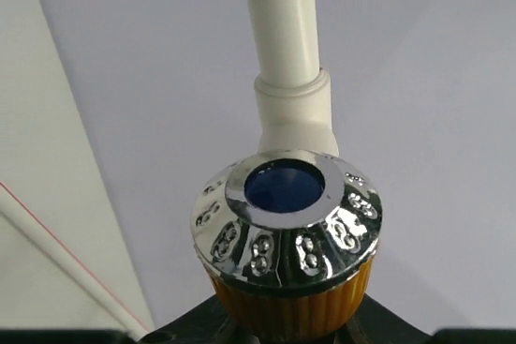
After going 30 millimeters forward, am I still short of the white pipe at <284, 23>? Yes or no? yes
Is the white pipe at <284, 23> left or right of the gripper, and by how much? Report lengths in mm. left 3 millimeters
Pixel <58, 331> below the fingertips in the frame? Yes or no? yes
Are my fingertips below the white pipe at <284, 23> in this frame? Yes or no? yes
